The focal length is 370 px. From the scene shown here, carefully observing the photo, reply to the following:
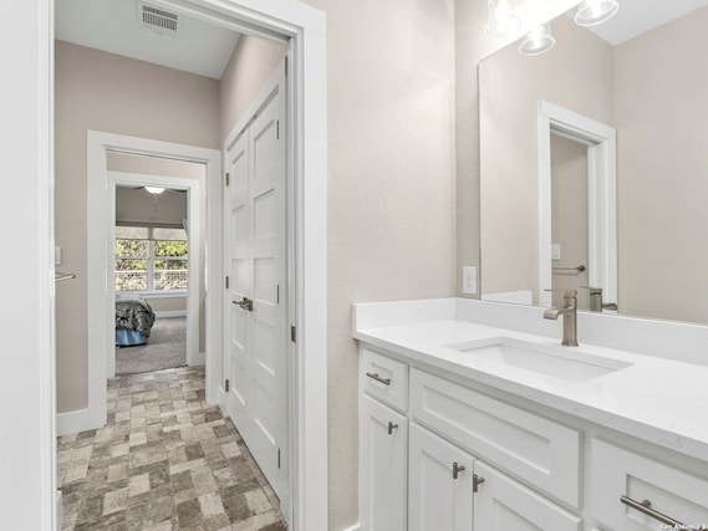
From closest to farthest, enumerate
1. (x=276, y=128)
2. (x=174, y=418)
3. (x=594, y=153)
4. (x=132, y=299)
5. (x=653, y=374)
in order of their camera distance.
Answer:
(x=653, y=374) < (x=594, y=153) < (x=276, y=128) < (x=174, y=418) < (x=132, y=299)

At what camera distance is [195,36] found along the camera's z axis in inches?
103

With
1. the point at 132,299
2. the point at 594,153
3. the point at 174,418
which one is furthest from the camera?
the point at 132,299

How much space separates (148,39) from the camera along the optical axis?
8.77 ft

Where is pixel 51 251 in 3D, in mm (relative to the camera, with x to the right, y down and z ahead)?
(-826, -38, 1046)

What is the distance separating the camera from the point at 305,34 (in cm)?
137

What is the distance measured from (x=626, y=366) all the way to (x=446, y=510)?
25.9 inches

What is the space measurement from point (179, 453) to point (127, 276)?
658 cm

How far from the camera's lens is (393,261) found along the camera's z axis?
62.2 inches

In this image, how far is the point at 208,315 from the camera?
306 cm

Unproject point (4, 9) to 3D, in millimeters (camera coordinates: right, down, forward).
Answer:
(-873, -642, 960)

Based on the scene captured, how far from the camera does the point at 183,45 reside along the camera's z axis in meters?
2.73

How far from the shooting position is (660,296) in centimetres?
108

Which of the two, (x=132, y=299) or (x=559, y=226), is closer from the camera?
(x=559, y=226)

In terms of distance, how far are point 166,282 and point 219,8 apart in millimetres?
7865

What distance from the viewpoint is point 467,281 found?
67.0 inches

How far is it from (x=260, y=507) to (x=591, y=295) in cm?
174

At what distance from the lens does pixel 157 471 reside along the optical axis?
2.10m

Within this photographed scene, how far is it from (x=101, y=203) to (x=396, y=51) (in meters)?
2.35

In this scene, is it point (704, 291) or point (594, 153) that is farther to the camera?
point (594, 153)

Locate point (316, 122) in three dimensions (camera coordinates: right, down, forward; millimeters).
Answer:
(-138, -538, 1393)

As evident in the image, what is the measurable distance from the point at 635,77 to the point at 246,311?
85.7 inches

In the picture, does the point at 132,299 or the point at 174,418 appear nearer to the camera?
the point at 174,418
